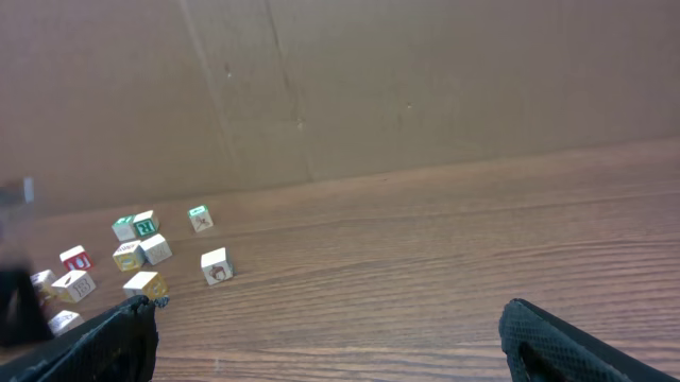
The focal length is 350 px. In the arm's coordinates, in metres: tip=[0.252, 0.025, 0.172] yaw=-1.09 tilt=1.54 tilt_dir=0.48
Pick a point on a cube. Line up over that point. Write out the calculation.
Cube: at (216, 260)
Where the gripper would land: below the image
Error right in the image ≈ -0.182 m
Error up in the image ≈ 0.269 m
Image right, in the arm's axes = (cos(yaw), sin(yaw)) = (cos(-1.09), sin(-1.09)) = (0.462, -0.887)
Image up, in the arm's axes = (-sin(yaw), cos(yaw)) = (0.887, 0.462)
Move = error right × image right + error up × image up = -0.182 × (0.462, -0.887) + 0.269 × (0.887, 0.462) = (0.155, 0.286) m
Target = tip + move = (0.252, 0.025) + (0.155, 0.286) = (0.407, 0.311) m
Length of the move = √(0.155² + 0.286²) = 0.325 m
Lined up already (within 0.02 m)? 0.325 ≥ 0.02, so no
